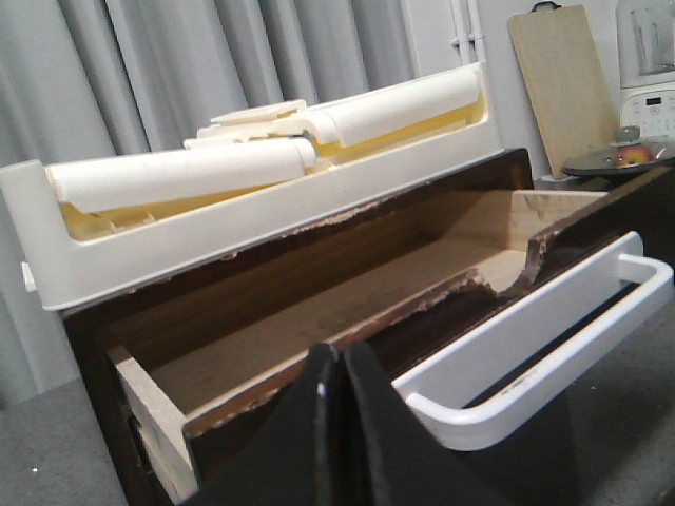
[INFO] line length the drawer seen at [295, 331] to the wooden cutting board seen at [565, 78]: 1.118 metres.
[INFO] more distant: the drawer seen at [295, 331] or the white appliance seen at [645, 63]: The white appliance.
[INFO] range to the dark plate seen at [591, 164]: 1.037 metres.
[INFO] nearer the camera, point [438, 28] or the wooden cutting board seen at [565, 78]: Point [438, 28].
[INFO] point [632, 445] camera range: 0.367 metres.
